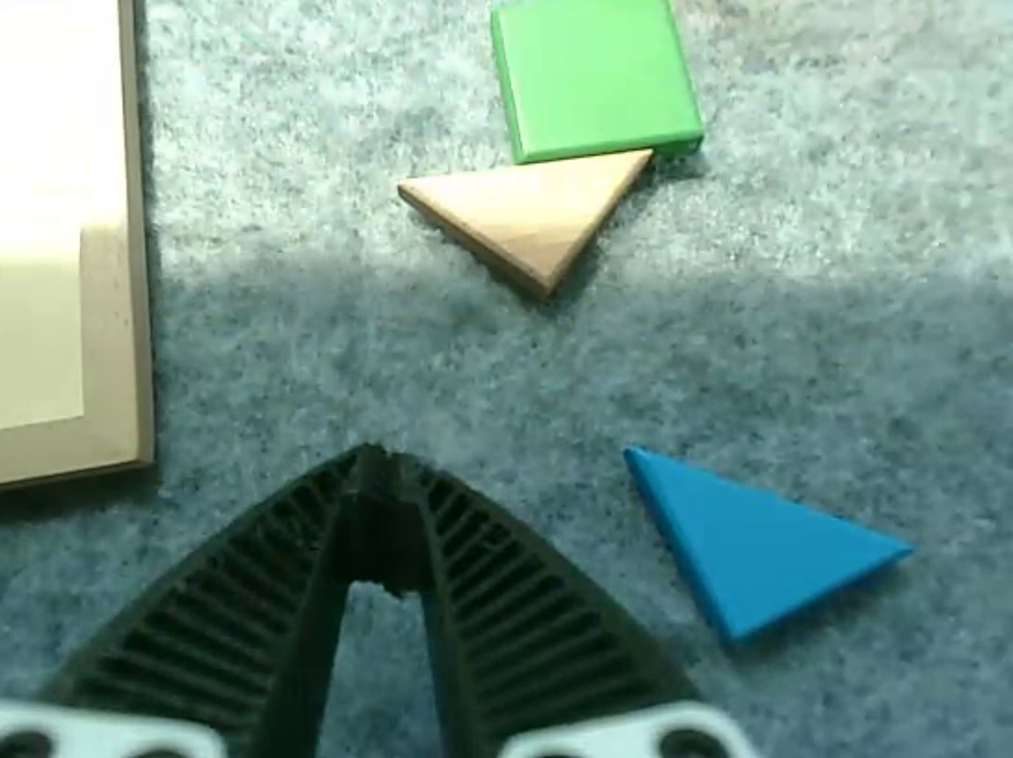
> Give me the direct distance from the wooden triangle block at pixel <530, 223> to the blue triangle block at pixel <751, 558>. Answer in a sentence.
The distance is about 68 mm.
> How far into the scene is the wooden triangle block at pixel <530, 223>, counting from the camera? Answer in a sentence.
It's 154 mm away.
